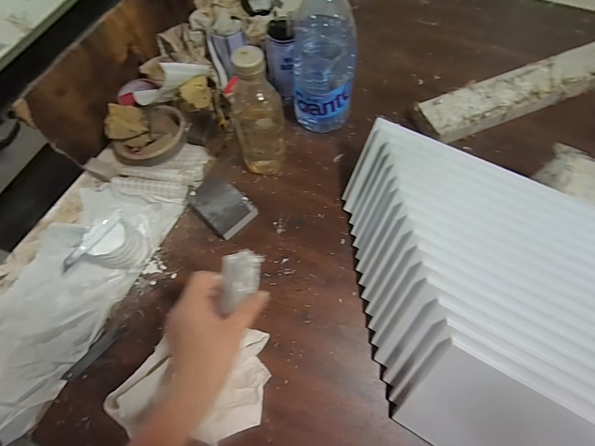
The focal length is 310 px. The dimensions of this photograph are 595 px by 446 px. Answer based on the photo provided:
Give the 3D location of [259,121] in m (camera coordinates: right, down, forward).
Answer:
(-0.053, -0.143, 0.436)

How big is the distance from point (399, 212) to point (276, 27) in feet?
1.21

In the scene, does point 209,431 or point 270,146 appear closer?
point 209,431

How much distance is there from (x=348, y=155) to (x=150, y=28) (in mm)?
498

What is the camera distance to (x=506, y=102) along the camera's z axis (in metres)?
0.57

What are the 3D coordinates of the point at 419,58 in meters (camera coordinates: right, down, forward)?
(0.267, -0.359, 0.676)

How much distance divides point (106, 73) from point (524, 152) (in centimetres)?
78.3

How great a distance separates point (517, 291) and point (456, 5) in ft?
2.36

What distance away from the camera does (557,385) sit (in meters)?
0.33

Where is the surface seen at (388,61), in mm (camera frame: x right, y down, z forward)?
(198, -351, 669)

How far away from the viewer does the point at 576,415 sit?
0.31 m

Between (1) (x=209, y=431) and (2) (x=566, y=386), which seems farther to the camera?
(1) (x=209, y=431)

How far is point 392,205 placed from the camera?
1.378 feet

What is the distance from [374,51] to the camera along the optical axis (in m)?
0.67

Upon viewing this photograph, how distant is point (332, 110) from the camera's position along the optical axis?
53.9 cm

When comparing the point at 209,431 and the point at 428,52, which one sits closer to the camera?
the point at 209,431

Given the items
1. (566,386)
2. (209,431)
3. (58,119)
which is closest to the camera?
(566,386)

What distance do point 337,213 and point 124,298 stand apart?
1.171ft

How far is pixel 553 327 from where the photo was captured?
352mm

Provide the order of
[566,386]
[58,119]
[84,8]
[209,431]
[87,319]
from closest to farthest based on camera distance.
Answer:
1. [566,386]
2. [209,431]
3. [87,319]
4. [58,119]
5. [84,8]

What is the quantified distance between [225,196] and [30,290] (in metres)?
0.34

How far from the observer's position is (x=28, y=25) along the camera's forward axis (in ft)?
2.60

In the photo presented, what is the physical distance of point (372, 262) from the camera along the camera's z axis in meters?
0.44
